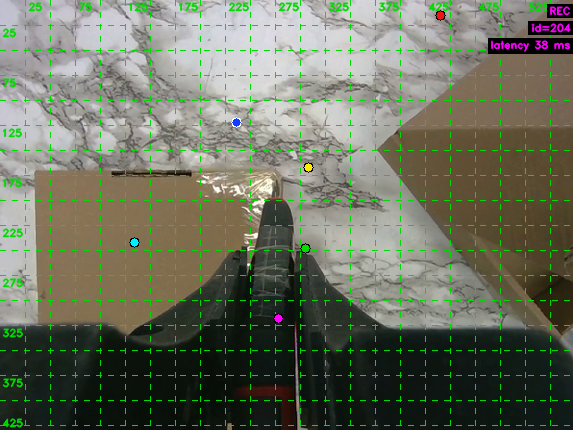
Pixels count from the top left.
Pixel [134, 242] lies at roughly 25.3 centimetres from the camera.
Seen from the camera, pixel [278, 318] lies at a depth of 11.7 centimetres.
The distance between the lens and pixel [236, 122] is 30.7 centimetres.
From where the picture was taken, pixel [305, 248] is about 30.8 centimetres away.
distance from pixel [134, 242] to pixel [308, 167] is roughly 15.1 centimetres
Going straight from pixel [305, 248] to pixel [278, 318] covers 19.2 centimetres.
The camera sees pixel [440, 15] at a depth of 29.3 centimetres.
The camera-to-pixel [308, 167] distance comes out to 30.5 centimetres.
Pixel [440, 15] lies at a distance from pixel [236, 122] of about 19.4 centimetres.
